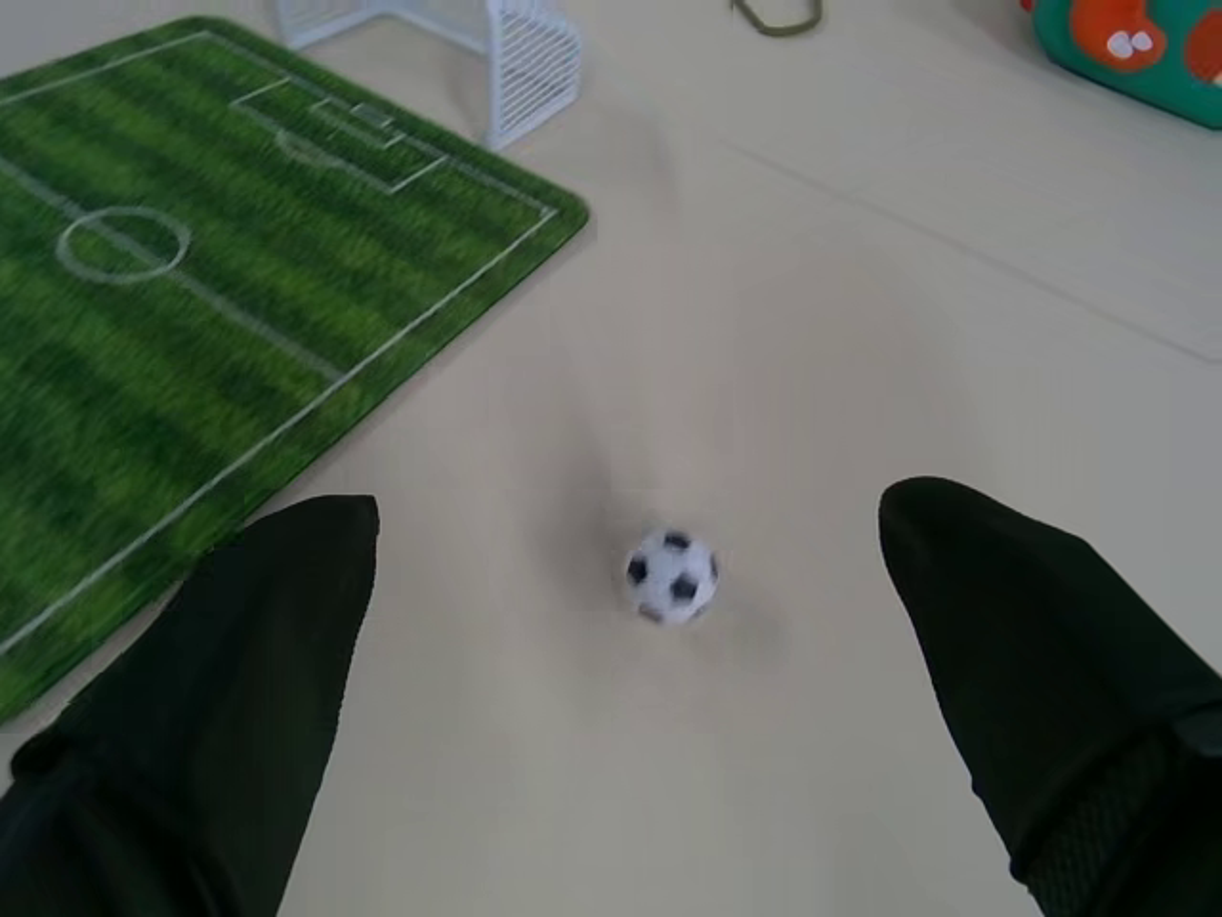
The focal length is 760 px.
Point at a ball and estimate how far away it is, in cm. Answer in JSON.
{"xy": [669, 572], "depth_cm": 17.6}
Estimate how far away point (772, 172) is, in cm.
31.6
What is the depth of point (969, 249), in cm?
30.9
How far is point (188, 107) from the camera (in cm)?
27.3
